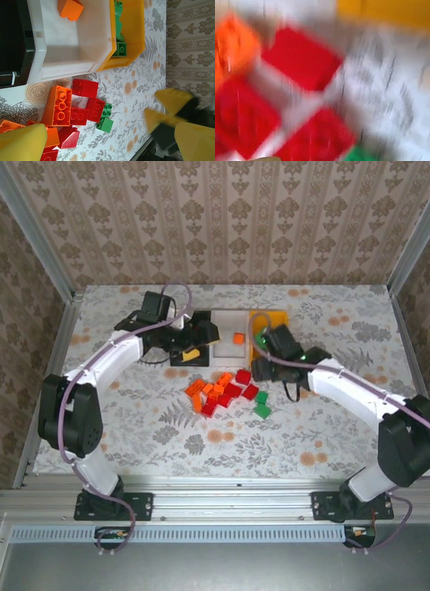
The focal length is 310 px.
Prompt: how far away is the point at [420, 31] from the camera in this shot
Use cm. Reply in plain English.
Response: The point at [420, 31] appears at a camera distance of 17.4cm.

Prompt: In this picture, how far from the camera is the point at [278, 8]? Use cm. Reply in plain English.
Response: The point at [278, 8] appears at a camera distance of 23.1cm.

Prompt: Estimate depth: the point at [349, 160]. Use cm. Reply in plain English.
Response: Along the camera's viewing axis, the point at [349, 160] is 19.4cm out.

